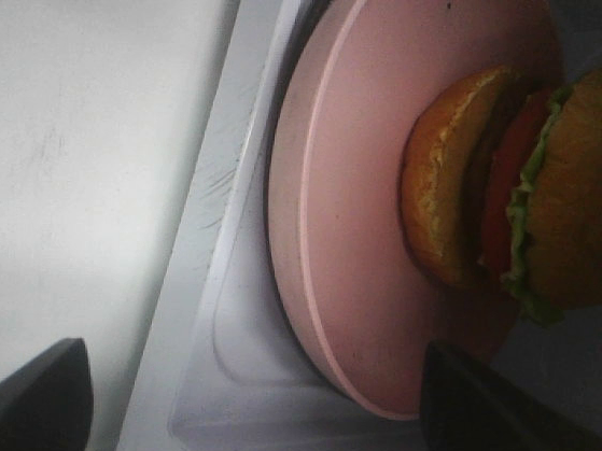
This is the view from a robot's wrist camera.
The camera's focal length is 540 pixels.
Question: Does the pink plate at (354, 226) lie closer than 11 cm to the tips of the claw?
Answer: no

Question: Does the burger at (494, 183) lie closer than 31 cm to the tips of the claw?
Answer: yes

